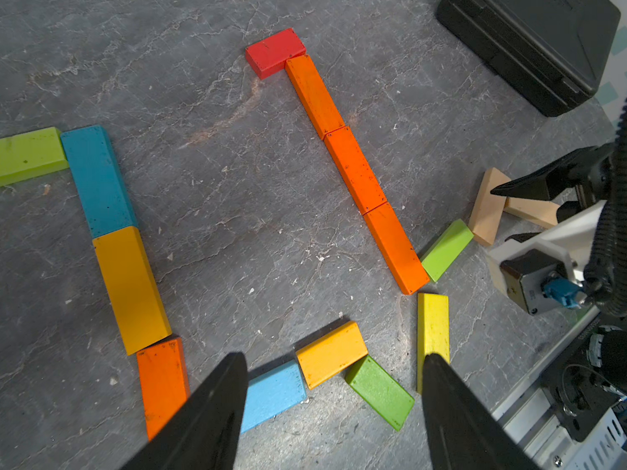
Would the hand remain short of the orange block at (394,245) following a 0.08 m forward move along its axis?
Yep.
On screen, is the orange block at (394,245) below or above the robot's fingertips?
Above.
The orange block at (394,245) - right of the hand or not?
Yep.
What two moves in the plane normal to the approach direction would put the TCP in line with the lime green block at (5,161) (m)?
Left 0.25 m, up 0.02 m.
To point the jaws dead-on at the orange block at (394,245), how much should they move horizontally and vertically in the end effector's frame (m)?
Right 0.06 m, down 0.07 m.
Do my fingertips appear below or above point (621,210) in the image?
Below.
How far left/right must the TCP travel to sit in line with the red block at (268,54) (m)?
Left 0.07 m.
